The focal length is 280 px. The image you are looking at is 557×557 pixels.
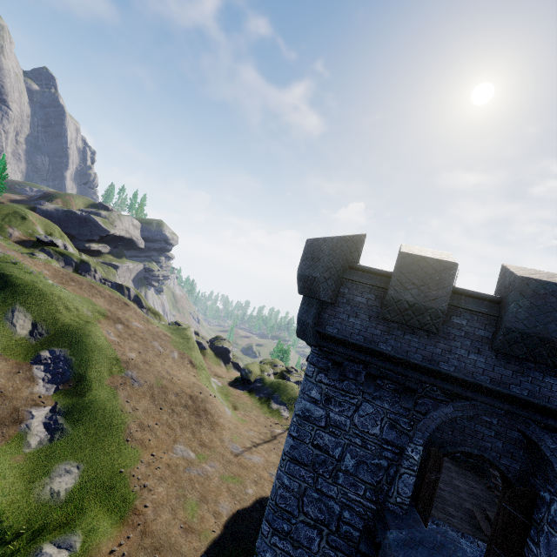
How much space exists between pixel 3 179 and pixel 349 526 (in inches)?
2777

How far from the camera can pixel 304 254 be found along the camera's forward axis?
8867 mm

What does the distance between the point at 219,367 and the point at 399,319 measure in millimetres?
57964

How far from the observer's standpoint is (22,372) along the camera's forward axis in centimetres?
2475

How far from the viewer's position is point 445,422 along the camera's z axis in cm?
821

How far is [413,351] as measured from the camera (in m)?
7.27

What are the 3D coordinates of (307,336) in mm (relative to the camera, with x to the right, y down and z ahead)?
(862, 1711, 8234)

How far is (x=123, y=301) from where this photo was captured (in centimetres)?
4359

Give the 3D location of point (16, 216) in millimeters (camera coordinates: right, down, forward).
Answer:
(-49183, -11703, 52375)

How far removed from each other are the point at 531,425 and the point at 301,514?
256 inches

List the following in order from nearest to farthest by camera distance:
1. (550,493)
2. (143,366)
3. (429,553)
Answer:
1. (429,553)
2. (550,493)
3. (143,366)

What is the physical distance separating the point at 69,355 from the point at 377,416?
103ft

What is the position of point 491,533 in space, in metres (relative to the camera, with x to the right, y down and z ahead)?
(5.98, 7.15, 7.82)

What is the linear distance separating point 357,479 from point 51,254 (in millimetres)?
60617

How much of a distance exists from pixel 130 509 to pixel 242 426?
602 inches

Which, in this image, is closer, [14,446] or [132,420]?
[14,446]

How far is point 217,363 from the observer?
60.0 meters

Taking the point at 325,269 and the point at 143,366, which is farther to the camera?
the point at 143,366

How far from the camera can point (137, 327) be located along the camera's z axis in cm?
3853

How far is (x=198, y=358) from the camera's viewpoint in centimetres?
3922

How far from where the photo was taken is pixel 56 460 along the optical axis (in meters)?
19.1

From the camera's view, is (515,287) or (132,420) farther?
(132,420)

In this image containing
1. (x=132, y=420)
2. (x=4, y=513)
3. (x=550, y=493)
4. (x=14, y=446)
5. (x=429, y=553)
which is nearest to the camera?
(x=429, y=553)
